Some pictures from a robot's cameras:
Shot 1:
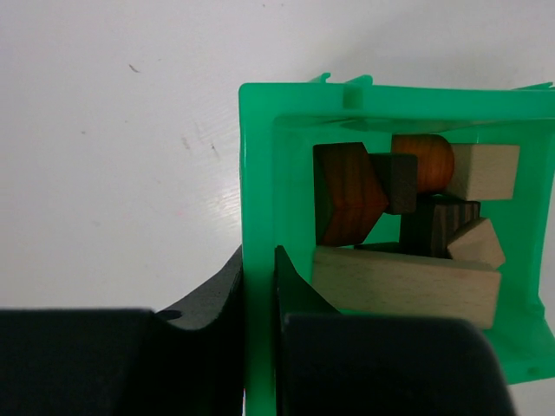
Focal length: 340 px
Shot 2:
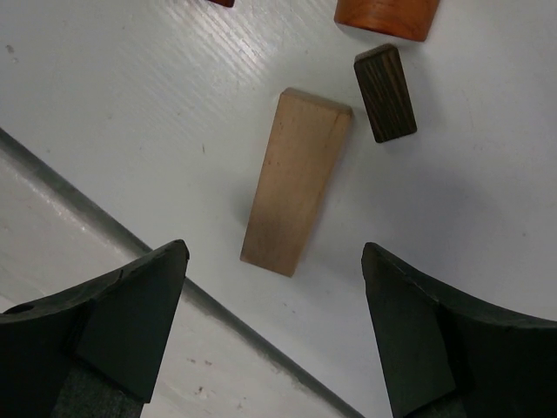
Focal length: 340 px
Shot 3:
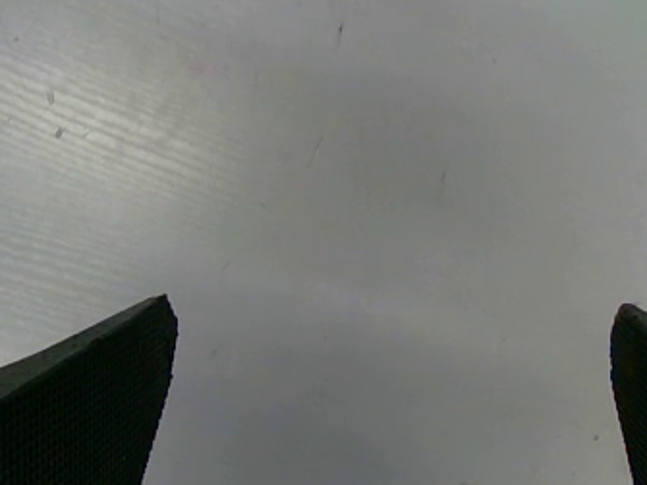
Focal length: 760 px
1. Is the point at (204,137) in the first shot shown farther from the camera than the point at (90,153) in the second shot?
yes
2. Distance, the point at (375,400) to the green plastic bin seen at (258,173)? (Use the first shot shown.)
~0.084 m
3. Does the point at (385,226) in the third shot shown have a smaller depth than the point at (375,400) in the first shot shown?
no
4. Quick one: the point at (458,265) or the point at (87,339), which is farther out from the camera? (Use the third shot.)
the point at (458,265)
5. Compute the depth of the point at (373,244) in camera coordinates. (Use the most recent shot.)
~0.364 m
